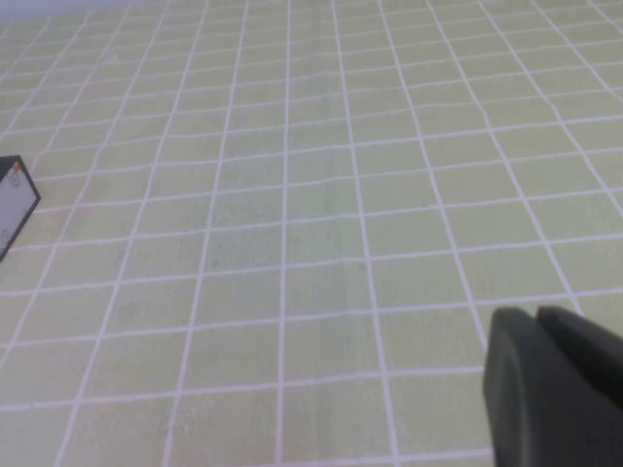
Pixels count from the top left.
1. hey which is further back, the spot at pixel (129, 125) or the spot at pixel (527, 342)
spot at pixel (129, 125)
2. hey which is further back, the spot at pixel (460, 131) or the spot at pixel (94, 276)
spot at pixel (460, 131)
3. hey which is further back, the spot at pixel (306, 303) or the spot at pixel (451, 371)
spot at pixel (306, 303)
